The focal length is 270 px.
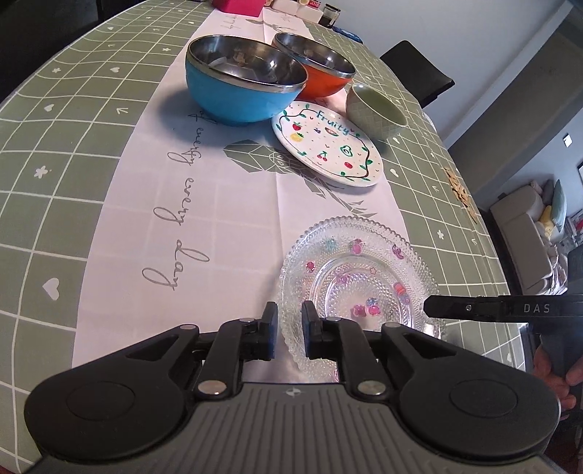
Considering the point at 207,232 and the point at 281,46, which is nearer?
the point at 207,232

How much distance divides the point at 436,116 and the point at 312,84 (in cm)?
138.2

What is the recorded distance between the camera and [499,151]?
1910 mm

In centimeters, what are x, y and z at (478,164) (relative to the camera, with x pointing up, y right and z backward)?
(78.0, 185.8, -216.2)

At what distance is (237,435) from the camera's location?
0.140 feet

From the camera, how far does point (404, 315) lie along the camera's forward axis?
0.686 ft

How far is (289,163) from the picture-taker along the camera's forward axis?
10.61 inches

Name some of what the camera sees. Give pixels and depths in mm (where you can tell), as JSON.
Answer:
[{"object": "blue bowl", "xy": [240, 84], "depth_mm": 199}, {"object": "green bowl", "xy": [375, 111]}, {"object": "orange bowl", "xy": [317, 69], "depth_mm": 293}, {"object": "pink box", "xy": [237, 3]}]

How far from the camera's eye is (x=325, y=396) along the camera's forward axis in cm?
5.5

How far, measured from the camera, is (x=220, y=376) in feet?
0.205

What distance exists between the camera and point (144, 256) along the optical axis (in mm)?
166

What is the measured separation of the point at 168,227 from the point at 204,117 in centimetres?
14.4

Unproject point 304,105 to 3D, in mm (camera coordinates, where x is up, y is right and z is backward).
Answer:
(182, 16, -328)

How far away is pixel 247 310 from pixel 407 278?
0.139 m

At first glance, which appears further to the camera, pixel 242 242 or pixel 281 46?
pixel 281 46

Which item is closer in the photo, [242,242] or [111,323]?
[111,323]

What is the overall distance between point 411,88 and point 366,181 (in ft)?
2.154

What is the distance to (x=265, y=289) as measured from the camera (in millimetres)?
191
